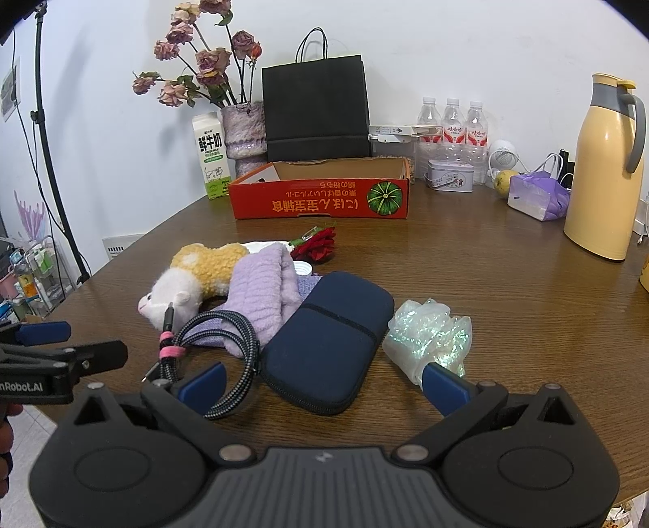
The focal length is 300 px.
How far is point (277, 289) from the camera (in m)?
0.247
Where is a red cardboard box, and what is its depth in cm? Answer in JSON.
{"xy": [357, 187], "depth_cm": 47.3}
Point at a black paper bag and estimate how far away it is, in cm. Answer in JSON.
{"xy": [316, 112], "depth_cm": 62.0}
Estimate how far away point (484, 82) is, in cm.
55.9
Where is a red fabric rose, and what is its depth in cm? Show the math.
Position in the image: (316, 248)
Endpoints: (310, 236), (320, 261)
Apparent size = sqrt((320 - 310)**2 + (261 - 236)**2) = 27 px
Physical size ~ 3.3 cm
Distance = focal length * physical size / apparent size = 300 * 3.3 / 27 = 36.7 cm
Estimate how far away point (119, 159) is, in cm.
89.7
